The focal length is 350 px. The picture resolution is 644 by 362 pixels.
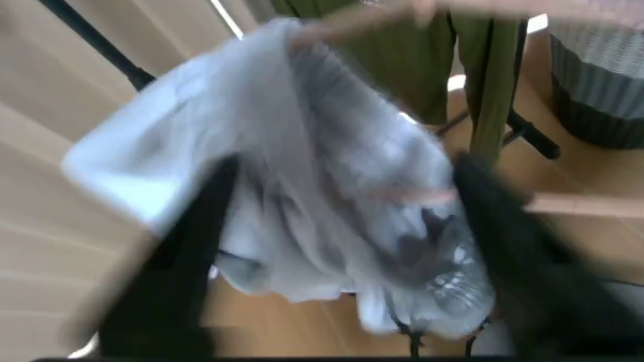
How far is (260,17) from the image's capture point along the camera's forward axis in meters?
0.665

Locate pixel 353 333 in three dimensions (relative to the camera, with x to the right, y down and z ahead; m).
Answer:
(0.093, 0.456, 1.056)

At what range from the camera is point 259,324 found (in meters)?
1.166

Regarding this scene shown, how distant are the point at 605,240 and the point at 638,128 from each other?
292mm

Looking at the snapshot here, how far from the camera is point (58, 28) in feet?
1.910

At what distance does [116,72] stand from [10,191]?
0.332 m

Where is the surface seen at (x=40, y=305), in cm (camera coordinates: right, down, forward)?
(-78.8, 34.9, 96.8)

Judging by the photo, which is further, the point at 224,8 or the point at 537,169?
the point at 537,169

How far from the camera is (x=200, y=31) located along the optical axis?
65.8 centimetres

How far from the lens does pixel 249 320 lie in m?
1.185

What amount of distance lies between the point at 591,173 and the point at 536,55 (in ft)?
1.420

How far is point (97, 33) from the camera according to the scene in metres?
0.417

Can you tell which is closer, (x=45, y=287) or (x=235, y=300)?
(x=45, y=287)

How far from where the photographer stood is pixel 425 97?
2.252ft

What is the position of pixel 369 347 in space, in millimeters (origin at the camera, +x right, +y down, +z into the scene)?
(138, 485, 1029)

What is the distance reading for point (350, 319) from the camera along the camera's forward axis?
3.520 feet

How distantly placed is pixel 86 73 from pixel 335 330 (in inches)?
36.33

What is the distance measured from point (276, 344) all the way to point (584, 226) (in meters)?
0.959

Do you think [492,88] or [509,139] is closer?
[492,88]

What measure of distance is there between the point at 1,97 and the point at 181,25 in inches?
12.27

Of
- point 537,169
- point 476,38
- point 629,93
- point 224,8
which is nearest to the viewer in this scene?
point 476,38

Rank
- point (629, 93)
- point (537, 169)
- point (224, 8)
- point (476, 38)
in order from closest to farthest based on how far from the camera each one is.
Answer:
point (476, 38), point (224, 8), point (629, 93), point (537, 169)

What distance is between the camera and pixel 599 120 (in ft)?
2.961
